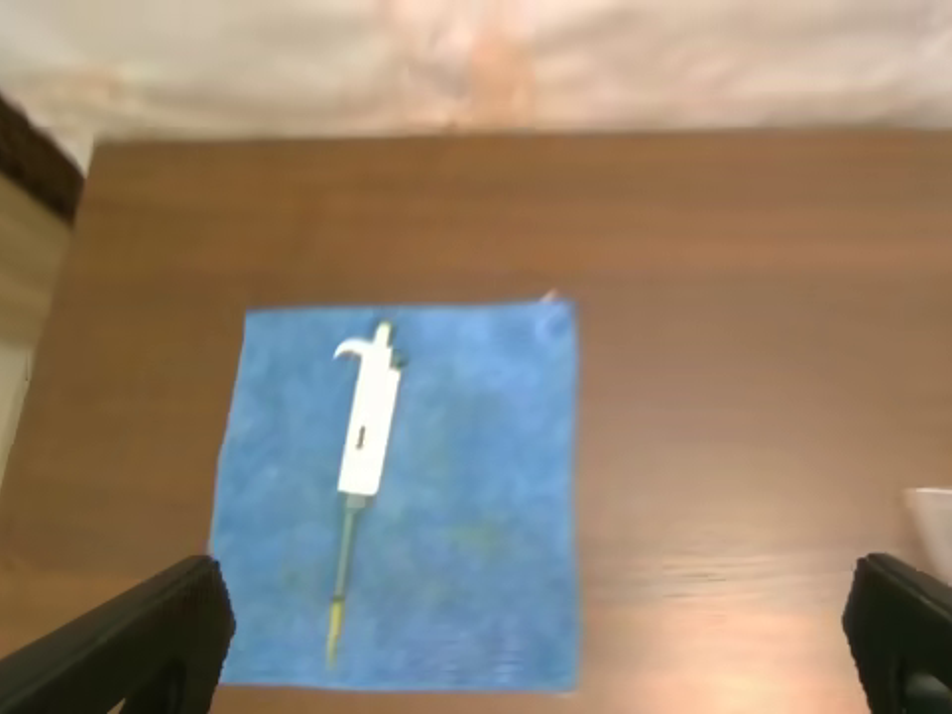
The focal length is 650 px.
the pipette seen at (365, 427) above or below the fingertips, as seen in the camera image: Above
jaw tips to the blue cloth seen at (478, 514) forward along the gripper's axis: 33.0 cm
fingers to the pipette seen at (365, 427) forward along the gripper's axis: 36.3 cm
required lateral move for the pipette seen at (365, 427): Left
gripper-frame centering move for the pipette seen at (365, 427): 15.0 cm to the left, then 21.0 cm down
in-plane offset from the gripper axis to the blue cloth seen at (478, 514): 5.6 cm to the left, then 26.7 cm down
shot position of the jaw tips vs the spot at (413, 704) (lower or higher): Higher
